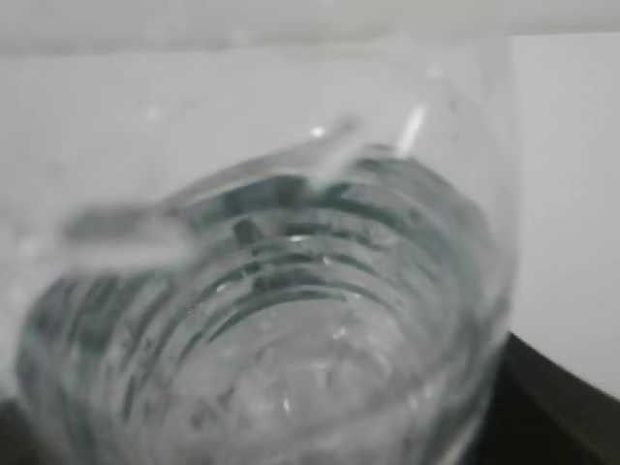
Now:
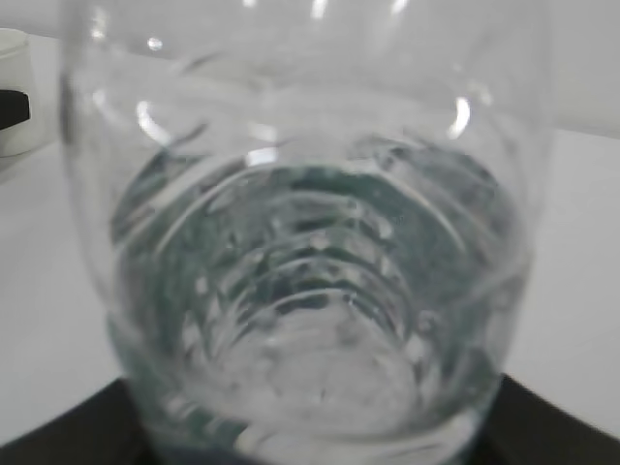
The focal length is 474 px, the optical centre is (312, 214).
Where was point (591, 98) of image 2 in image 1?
out of view
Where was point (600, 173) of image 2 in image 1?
[546, 71]
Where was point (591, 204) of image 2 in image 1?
[544, 109]
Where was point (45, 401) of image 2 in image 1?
out of view
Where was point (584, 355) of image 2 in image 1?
[580, 310]
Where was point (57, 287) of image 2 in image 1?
out of view
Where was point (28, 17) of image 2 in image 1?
out of view
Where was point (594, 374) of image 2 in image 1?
[601, 337]
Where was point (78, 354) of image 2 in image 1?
out of view
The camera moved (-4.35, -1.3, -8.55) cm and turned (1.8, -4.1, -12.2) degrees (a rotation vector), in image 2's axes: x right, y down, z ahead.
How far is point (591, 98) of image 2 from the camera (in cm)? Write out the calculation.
Match in image 1: out of view, so can't triangulate
Depth ~ 41.4 cm
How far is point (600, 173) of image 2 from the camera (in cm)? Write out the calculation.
Match in image 1: (546, 71)
Lens distortion: small
With the camera's turn undone = (546, 71) rotated by (-1.8, 4.1, 12.2) degrees = (612, 139)
Shift in y = 139 - 173 = -34 px
Pixels from centre = 139 - 214 = -75 px
Depth = (focal length * move down - pixels from centre * move ahead) / shift = (474 * (-1.3) - (-75) * (-8.55)) / (-34) = (-616.2 - 641.25) / (-34) = -1257.45 / (-34) = 37.0 cm
